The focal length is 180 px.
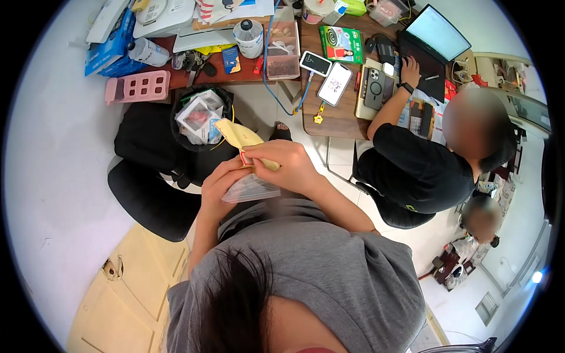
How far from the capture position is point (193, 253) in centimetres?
34.6

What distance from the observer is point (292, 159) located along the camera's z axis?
0.25 metres

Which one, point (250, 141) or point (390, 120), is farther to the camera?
point (390, 120)

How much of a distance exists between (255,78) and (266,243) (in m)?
0.58

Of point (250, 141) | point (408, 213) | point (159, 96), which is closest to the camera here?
point (250, 141)

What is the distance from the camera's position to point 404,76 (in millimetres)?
492

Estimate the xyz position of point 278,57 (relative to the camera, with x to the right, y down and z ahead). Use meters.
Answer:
(-0.002, -0.451, 0.540)

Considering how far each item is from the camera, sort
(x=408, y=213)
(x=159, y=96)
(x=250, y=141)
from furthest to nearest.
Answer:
(x=408, y=213), (x=159, y=96), (x=250, y=141)

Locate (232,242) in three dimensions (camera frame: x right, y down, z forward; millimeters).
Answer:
(-70, 91, 253)

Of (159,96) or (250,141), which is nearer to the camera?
(250,141)

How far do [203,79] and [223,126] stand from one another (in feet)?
1.34

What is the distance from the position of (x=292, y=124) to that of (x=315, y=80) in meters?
0.95

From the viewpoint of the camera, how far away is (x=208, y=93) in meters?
0.51

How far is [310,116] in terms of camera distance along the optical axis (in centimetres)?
59.1

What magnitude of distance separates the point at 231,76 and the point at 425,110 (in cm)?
87.4

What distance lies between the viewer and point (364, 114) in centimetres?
59.2

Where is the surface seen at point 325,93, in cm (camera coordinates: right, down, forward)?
(15.6, -30.1, 55.1)

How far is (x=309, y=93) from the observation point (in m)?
0.56

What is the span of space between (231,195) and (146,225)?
1.833ft

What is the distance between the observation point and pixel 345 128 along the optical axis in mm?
618

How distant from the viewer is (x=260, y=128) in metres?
1.28

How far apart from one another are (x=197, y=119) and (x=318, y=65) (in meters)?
0.47
